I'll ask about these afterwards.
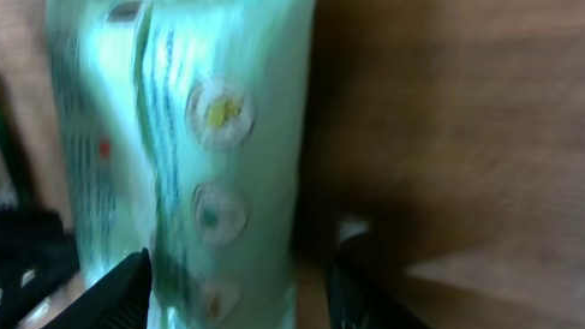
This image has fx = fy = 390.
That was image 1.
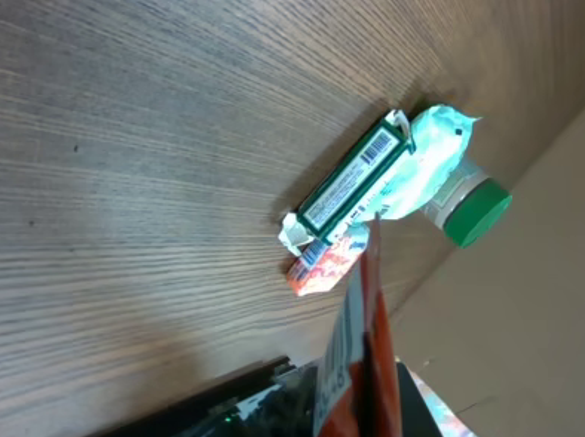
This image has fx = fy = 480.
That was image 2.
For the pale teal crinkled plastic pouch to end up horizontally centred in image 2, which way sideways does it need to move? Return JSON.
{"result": "left"}
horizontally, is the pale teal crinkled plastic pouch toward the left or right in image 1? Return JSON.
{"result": "left"}
